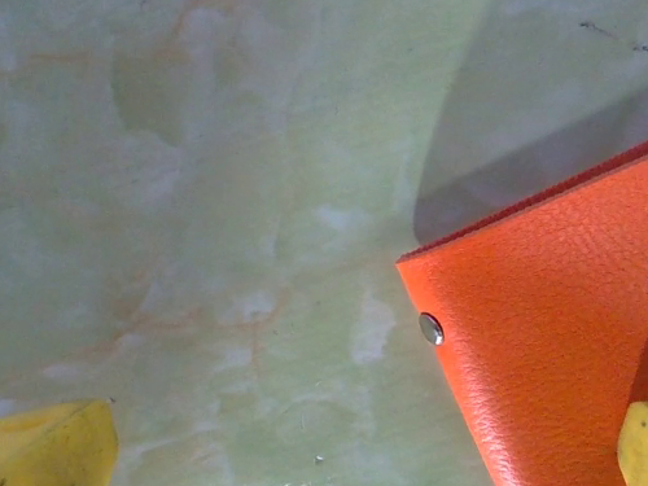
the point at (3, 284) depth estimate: 0.108 meters
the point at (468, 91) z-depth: 0.100 meters
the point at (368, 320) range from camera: 0.103 meters
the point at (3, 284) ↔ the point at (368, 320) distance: 0.075 meters
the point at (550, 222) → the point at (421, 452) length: 0.054 meters
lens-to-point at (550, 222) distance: 0.086 meters
